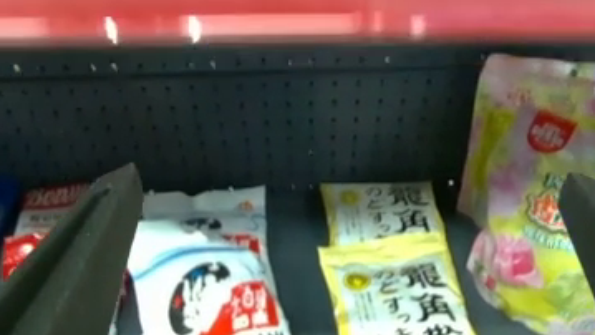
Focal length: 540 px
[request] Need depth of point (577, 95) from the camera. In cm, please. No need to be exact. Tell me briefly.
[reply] Measured from the camera, point (577, 95) is 51 cm away.
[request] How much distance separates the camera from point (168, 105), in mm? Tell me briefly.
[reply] From the viewpoint of this photo, point (168, 105) is 572 mm away.
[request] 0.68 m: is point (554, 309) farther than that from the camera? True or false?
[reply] False.
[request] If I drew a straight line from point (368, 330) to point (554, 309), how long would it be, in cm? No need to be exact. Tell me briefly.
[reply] Between point (368, 330) and point (554, 309), the distance is 17 cm.
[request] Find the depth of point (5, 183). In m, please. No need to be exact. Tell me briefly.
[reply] Looking through the camera, point (5, 183) is about 0.63 m away.
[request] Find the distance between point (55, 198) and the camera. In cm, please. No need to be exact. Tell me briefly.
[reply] The camera is separated from point (55, 198) by 61 cm.
